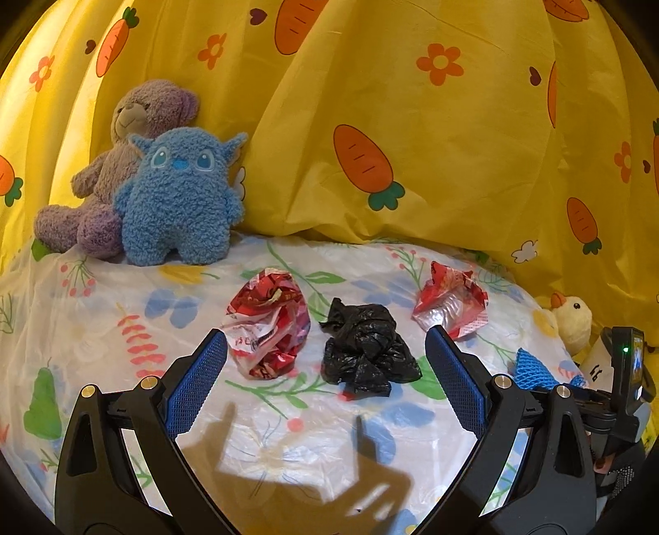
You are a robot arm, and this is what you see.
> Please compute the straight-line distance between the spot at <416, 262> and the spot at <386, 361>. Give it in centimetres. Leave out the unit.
23
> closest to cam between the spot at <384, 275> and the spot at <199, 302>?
spot at <199, 302>
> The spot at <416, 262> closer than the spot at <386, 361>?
nope
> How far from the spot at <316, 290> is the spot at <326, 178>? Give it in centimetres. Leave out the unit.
18
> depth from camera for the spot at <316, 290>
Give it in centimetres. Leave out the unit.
31
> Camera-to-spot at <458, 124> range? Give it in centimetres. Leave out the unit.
30
